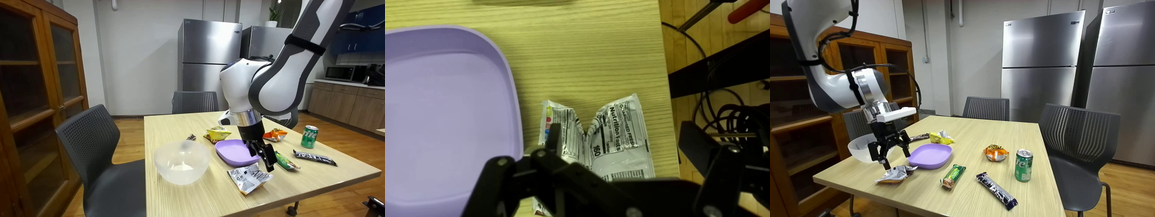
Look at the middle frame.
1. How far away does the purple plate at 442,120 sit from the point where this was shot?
23.0 cm
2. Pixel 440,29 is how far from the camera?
21.0 cm
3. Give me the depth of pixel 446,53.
23.3 cm
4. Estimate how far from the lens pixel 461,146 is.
22.9 cm
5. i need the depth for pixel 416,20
23.7 cm
